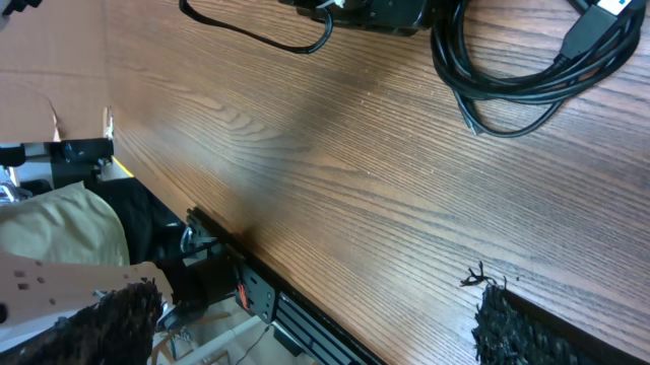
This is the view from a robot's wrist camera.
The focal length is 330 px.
Which has the larger distance to the camera, the spot at pixel (443, 293) or the spot at pixel (610, 211)? spot at pixel (443, 293)
what depth is the spot at pixel (47, 339) at
In mm, please. A rough figure will do. Digits only. 61
Let me know whether the spot at pixel (355, 304) is farther from the camera than 170 millimetres. yes
Compare the depth of the spot at pixel (338, 84) and the spot at pixel (483, 100); which is closer to the camera? spot at pixel (483, 100)
Tell me how far into the scene the spot at pixel (640, 106) sits, measured from the camera. In mm, please. A rough figure will do. Digits only. 204
What is the direct line distance between the spot at pixel (610, 211) and the spot at pixel (47, 339) (mm)? A rough figure will do. Digits only. 297
